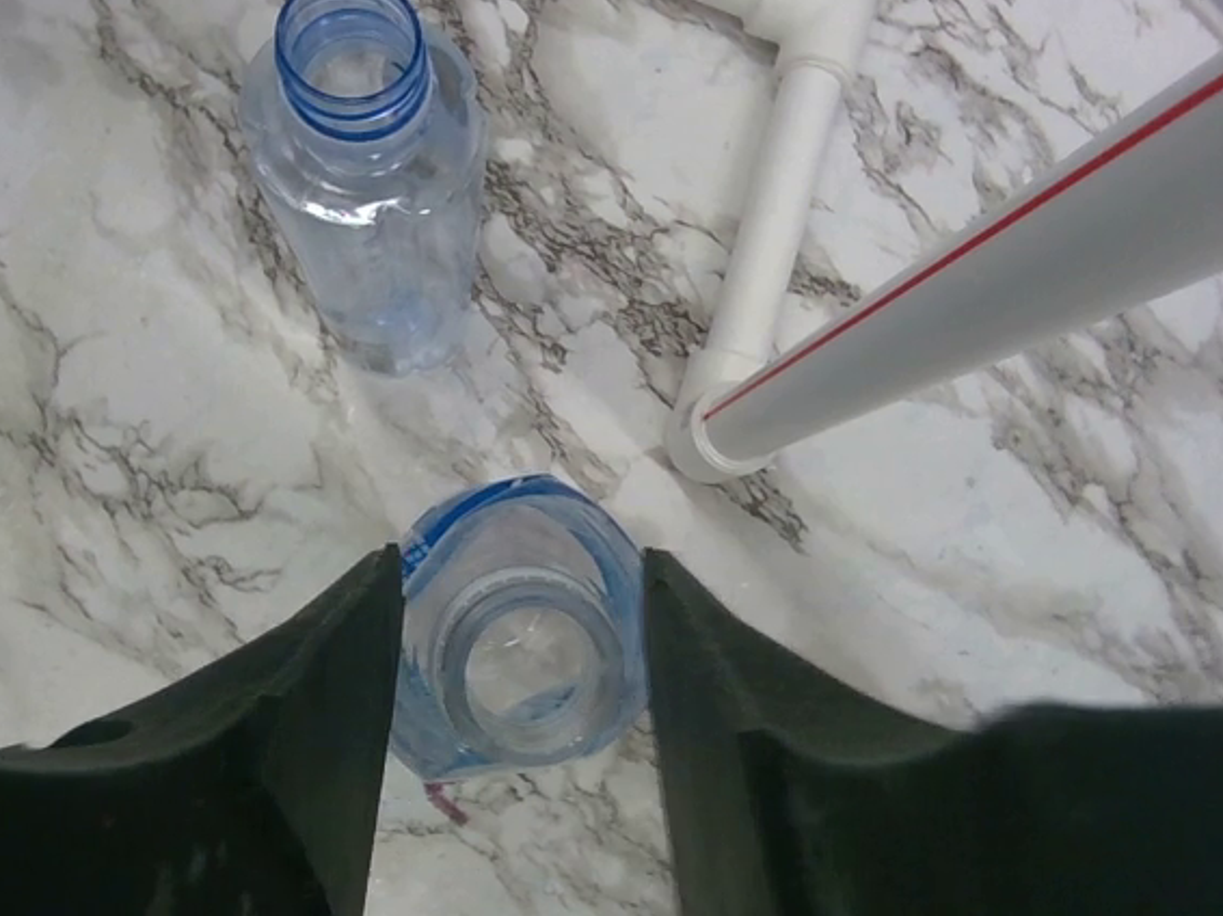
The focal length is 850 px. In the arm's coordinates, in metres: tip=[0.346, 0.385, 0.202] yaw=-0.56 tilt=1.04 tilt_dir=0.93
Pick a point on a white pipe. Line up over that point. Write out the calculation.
White pipe: pixel (1133, 221)
Where the gripper would land: (478, 590)
Gap right in the image ~ 0.077 m
Gap up in the image ~ 0.043 m
Image right, in the arm's axes = (cos(yaw), sin(yaw)) = (cos(-0.56), sin(-0.56)) = (0.847, -0.531)
Image up, in the arm's axes = (-sin(yaw), cos(yaw)) = (0.531, 0.847)
Move = gap right * image right + gap up * image up = 0.077 * (0.847, -0.531) + 0.043 * (0.531, 0.847) = (0.088, -0.004) m
Goal = tip + move = (0.346, 0.385) + (0.088, -0.004) = (0.434, 0.381) m
Length of the move = sqrt(0.088**2 + (-0.004)**2) = 0.088 m
Lined up before the move (within 0.02 m)? 0.088 >= 0.02, so no
